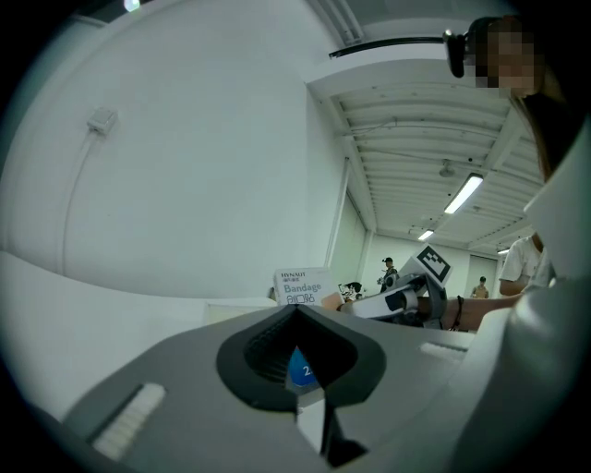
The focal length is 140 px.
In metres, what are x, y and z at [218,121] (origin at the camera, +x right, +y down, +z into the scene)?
(-0.343, -0.511, 0.472)

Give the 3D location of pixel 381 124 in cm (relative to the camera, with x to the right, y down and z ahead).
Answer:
(102.6, -132.2, 122.9)

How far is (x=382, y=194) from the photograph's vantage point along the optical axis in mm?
2713

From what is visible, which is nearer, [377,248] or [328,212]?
[328,212]

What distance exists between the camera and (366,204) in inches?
114.11

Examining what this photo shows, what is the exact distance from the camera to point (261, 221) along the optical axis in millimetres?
783

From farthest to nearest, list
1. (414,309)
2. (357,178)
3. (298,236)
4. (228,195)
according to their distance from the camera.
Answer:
(357,178) → (298,236) → (228,195) → (414,309)

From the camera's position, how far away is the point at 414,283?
160mm

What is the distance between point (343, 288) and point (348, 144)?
2.836 meters

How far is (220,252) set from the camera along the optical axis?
1.986 ft

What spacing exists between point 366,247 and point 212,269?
16.129ft

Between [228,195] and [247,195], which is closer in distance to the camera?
[228,195]

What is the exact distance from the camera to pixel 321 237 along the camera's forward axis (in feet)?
4.822

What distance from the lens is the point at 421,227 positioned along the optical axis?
345.9cm

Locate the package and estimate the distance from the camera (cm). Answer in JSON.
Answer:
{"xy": [303, 286], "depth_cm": 17.1}

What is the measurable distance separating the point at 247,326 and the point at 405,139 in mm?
2230

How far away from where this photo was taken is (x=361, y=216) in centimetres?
361.8

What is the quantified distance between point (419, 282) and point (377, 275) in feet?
16.556
